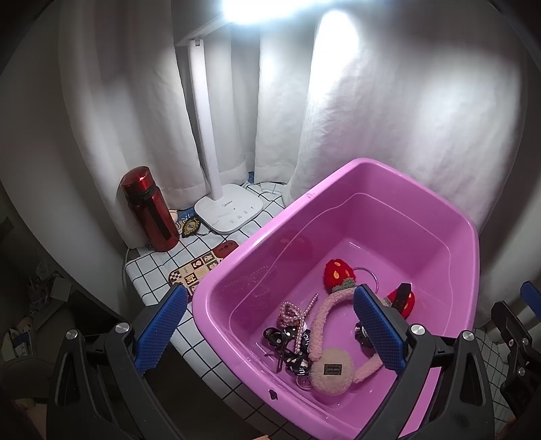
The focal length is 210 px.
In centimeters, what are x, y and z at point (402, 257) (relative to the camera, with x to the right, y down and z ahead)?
(26.5, 6.2, 35.7)

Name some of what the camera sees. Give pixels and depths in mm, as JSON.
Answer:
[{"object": "fuzzy pink headband", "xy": [324, 318], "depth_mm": 296}, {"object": "red bottle", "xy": [150, 210], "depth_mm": 343}, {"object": "pearl hair clip", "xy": [292, 313], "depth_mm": 303}, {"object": "patterned coaster", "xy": [199, 267], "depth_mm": 395}, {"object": "pink plastic tub", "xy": [399, 176], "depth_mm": 296}]

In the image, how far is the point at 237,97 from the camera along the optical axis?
42.6cm

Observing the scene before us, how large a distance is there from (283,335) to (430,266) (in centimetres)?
29.9

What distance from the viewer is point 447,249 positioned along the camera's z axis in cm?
26.8

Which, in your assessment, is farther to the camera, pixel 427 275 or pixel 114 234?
pixel 114 234

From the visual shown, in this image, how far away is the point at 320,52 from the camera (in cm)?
20.6

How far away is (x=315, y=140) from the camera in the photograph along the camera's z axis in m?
0.300

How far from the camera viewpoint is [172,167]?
0.418 meters

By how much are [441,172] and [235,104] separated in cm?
45.4

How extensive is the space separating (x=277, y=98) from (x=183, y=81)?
0.198 metres

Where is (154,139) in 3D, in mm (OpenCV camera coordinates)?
(-245, -183, 361)

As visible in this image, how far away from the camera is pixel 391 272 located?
14.85 inches

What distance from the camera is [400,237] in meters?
0.343

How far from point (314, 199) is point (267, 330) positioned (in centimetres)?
21.3

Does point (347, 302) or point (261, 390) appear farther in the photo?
point (347, 302)

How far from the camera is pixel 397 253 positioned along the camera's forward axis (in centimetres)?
36.4

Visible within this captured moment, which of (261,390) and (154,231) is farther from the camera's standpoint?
(154,231)
